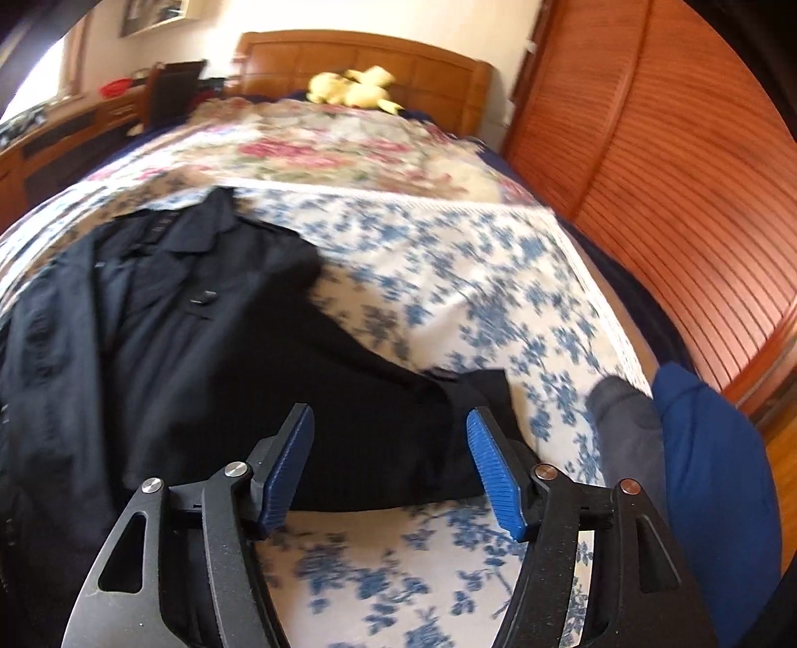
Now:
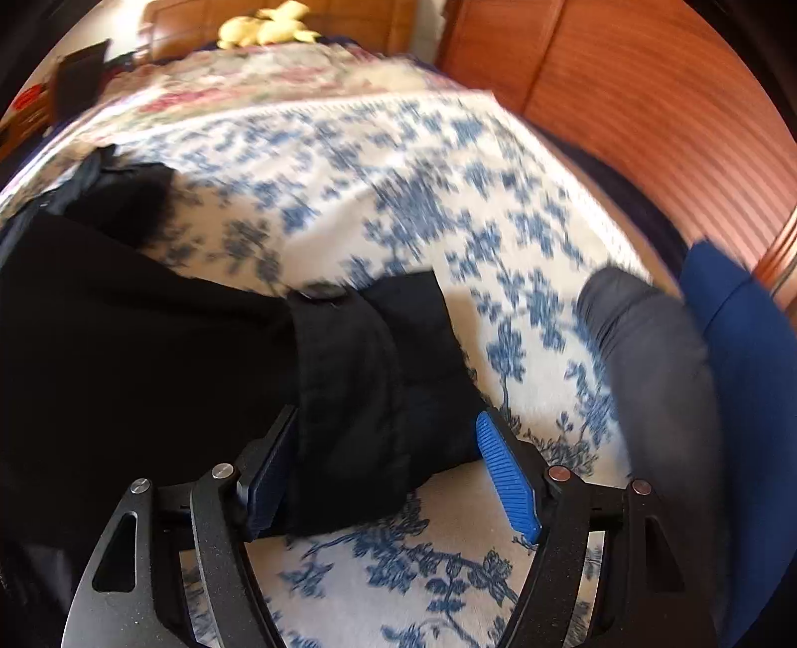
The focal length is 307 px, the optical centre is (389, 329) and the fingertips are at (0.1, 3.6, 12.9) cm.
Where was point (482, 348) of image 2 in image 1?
[527, 419]
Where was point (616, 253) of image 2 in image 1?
[623, 364]
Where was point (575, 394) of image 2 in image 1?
[578, 451]
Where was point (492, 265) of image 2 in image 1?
[538, 366]
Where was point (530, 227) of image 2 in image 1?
[566, 339]
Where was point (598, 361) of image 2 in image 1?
[596, 435]
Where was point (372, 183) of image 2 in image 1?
[465, 295]
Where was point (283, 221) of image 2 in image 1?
[407, 315]
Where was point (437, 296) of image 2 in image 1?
[505, 385]
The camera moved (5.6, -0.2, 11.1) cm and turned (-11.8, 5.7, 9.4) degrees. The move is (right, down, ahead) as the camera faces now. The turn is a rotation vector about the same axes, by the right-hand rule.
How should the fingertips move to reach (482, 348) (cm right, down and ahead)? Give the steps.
Same point in image 1: (527, 419)
Lens distortion: too large to triangulate
Depth ≈ 16.7 cm
Right of the camera = (x − centre x) × depth ÷ focal length = (482 − 389) × 16.7 ÷ 307 = 5.1 cm
Down from the camera = (y − centre y) × depth ÷ focal length = (348 − 329) × 16.7 ÷ 307 = 1.0 cm
From the fingertips = (right, down, depth) − fingertips = (5.1, 1.0, 16.7) − (0.1, 3.6, 12.9) = (5.0, -2.6, 3.8) cm
Would closing now pinch that exact spot? no
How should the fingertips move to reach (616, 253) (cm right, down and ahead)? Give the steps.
Same point in image 1: (623, 364)
Lens distortion: too large to triangulate
Depth ≈ 21.1 cm
Right of the camera ≈ 20.1 cm
Down from the camera ≈ -6.7 cm
From the fingertips = (right, down, depth) − fingertips = (20.1, -6.7, 21.1) − (0.1, 3.6, 12.9) = (20.0, -10.3, 8.2) cm
Would closing now pinch that exact spot? no
